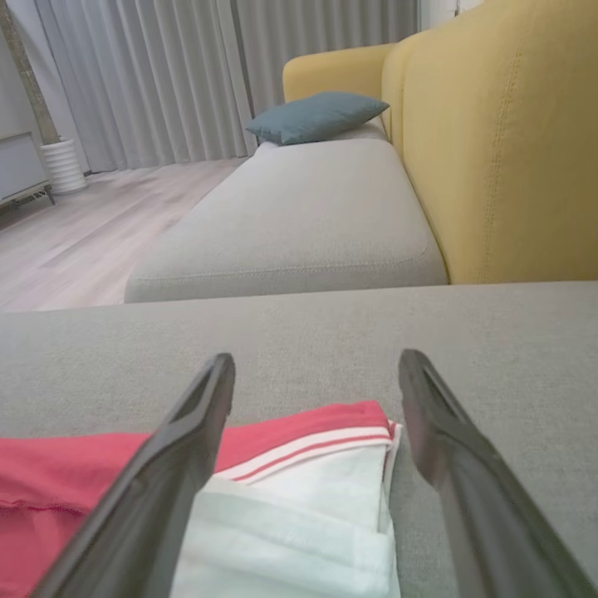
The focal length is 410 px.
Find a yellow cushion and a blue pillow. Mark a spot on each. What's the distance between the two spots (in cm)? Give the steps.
Yellow cushion: pixel (578, 98), depth ~ 44.3 cm
Blue pillow: pixel (305, 121), depth ~ 159.3 cm
Difference across the image ~ 64.9 cm
Depth difference = 159.3 - 44.3 = 115.0 cm
Total distance = sqrt(difference across the image**2 + depth difference**2) = sqrt(64.9**2 + 115.0**2) = 132.0 cm
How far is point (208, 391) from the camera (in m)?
0.10
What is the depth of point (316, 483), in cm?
23.8
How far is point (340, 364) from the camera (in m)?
0.35
